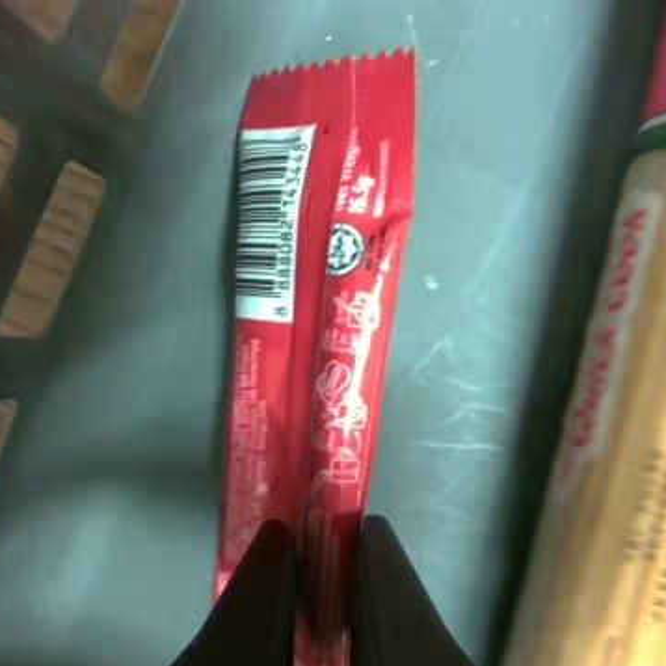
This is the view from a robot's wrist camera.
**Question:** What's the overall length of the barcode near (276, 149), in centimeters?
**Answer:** 3.0 cm

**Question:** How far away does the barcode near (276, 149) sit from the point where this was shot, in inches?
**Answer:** 3.8 in

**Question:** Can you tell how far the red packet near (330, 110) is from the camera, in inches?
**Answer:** 3.7 in

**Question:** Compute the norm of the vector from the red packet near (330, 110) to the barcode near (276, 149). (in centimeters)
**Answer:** 1.0 cm

